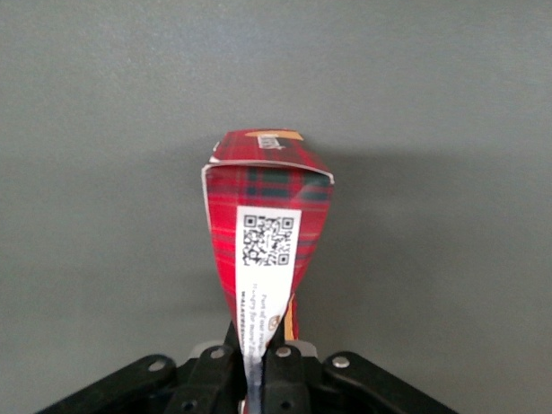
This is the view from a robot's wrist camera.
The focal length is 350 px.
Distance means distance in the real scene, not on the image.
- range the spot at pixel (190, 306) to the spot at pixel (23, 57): 18 centimetres.
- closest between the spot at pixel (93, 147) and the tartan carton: The tartan carton.
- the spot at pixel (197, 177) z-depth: 22 centimetres.
